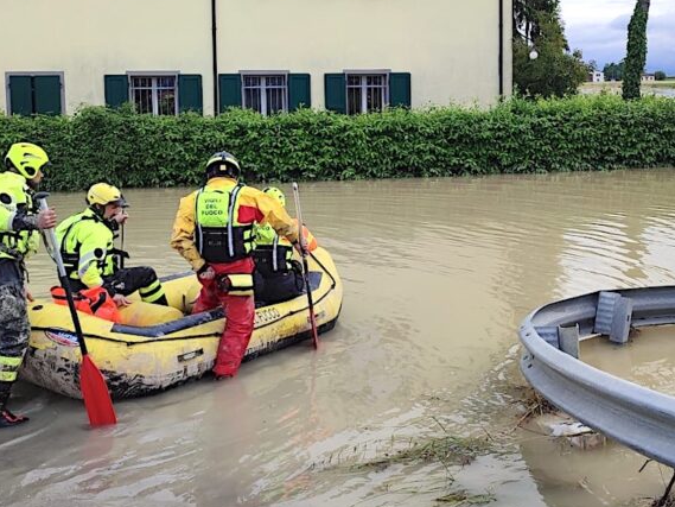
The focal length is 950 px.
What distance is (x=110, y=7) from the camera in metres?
21.6

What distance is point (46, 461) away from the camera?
5.53m

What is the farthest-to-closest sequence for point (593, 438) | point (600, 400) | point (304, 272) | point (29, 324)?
1. point (304, 272)
2. point (29, 324)
3. point (593, 438)
4. point (600, 400)

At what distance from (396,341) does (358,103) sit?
16297 millimetres

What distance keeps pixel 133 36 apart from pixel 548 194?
1033 centimetres

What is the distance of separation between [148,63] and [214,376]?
637 inches

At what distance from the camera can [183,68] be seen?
2215 centimetres

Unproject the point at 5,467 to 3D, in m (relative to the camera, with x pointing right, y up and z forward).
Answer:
(-1.87, -1.20, 5.44)

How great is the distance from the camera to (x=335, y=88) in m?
23.1

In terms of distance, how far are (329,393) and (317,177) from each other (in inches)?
545

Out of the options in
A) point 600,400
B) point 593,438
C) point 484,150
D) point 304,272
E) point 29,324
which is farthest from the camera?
point 484,150

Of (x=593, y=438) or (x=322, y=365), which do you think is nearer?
(x=593, y=438)

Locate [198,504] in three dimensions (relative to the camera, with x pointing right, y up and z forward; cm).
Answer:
(-70, -127, 489)

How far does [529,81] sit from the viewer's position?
32056 mm

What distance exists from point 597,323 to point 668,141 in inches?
642

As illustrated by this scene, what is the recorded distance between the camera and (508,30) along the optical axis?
24.2 m

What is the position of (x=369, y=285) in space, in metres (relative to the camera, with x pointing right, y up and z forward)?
(0.34, -0.34, 10.12)

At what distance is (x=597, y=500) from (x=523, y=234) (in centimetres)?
874

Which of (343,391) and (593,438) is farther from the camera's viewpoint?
(343,391)

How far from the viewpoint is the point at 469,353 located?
751 cm

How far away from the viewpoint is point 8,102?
21366 mm

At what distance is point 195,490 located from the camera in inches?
199

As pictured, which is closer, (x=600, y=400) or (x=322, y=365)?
(x=600, y=400)
